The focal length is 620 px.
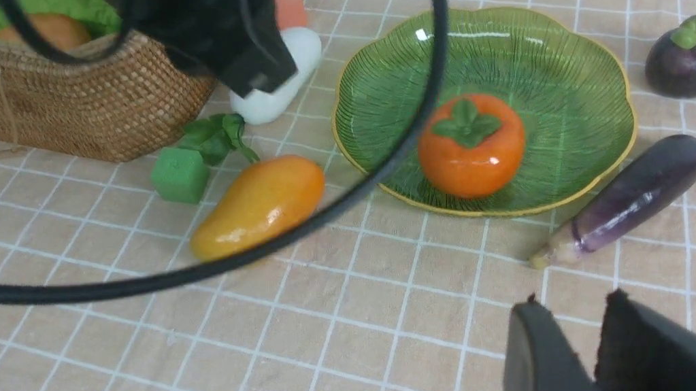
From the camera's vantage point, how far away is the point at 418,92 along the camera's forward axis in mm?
606

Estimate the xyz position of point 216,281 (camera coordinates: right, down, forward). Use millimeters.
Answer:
(-107, 69, 496)

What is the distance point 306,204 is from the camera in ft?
1.629

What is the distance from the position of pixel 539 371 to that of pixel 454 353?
1.211ft

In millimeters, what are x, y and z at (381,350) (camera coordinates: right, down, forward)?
(24, 113, 449)

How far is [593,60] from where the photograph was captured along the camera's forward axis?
56.4 cm

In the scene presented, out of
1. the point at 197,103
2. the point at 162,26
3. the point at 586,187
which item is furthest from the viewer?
the point at 197,103

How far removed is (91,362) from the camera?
46.3 cm

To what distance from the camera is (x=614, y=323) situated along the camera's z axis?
10.4 cm

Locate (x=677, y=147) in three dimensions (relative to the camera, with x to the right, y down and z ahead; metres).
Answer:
(0.260, -0.038, 0.497)

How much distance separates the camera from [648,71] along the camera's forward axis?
57.5cm

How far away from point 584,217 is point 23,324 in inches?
17.62

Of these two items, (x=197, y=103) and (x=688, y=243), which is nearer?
(x=688, y=243)

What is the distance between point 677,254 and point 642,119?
142 millimetres

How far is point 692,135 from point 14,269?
57.2cm

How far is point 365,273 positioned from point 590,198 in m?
0.194

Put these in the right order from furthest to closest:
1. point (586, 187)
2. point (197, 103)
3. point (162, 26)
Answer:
point (197, 103), point (586, 187), point (162, 26)

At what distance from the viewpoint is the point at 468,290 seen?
0.472 meters

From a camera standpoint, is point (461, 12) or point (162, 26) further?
point (461, 12)

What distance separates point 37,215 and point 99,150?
8.0cm

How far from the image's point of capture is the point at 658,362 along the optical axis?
9.0 cm

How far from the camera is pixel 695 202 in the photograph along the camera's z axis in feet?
1.645

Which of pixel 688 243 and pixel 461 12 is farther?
pixel 461 12
